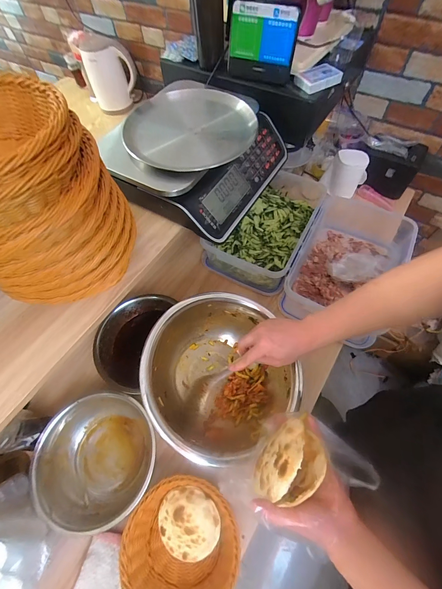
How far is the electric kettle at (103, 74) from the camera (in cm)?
110.5
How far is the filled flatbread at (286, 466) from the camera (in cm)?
35.6
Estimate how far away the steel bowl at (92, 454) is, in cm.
53.7
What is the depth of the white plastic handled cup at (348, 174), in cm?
85.5
